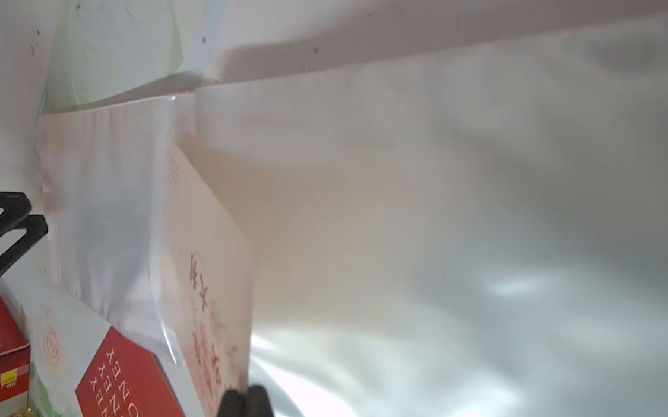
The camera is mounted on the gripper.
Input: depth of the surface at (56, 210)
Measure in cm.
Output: 31.2cm
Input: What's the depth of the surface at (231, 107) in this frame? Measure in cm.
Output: 18.1cm
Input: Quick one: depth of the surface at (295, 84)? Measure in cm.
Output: 16.5cm
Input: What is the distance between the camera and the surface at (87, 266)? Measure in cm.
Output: 28.8cm
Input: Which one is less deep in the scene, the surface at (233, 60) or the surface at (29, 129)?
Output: the surface at (233, 60)
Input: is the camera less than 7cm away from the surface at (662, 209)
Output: no
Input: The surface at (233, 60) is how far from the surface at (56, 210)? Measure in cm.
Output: 24.1cm
